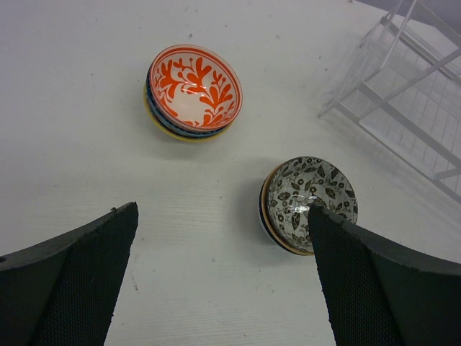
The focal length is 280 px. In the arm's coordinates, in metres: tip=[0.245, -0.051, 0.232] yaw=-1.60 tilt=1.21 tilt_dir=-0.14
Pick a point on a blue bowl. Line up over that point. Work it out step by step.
Blue bowl: at (175, 129)
Where the gripper would land: (172, 254)
Gap right in the picture ≈ -0.015 m
Gap up in the picture ≈ 0.137 m
Picture right, in the arm's axes = (cos(yaw), sin(yaw)) = (cos(-1.60), sin(-1.60)) = (-0.029, -1.000)
Picture up, in the arm's axes = (-sin(yaw), cos(yaw)) = (1.000, -0.029)
Move = gap right * picture right + gap up * picture up = -0.015 * (-0.029, -1.000) + 0.137 * (1.000, -0.029) = (0.137, 0.011) m
Target = tip + move = (0.245, -0.051) + (0.137, 0.011) = (0.382, -0.040) m
Distance to move = sqrt(0.137^2 + 0.011^2) = 0.137 m
Lined up before the move (within 0.02 m)? 0.137 >= 0.02, so no
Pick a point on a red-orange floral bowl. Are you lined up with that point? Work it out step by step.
Red-orange floral bowl: at (196, 88)
Where the gripper would land: (172, 254)
Gap right in the picture ≈ 0.010 m
Gap up in the picture ≈ 0.215 m
Picture right, in the arm's axes = (cos(yaw), sin(yaw)) = (cos(-1.60), sin(-1.60)) = (-0.029, -1.000)
Picture up, in the arm's axes = (-sin(yaw), cos(yaw)) = (1.000, -0.029)
Move = gap right * picture right + gap up * picture up = 0.010 * (-0.029, -1.000) + 0.215 * (1.000, -0.029) = (0.215, -0.016) m
Target = tip + move = (0.245, -0.051) + (0.215, -0.016) = (0.460, -0.067) m
Distance to move = sqrt(0.215^2 + (-0.016)^2) = 0.216 m
Lined up (within 0.02 m)? 0.216 >= 0.02, so no
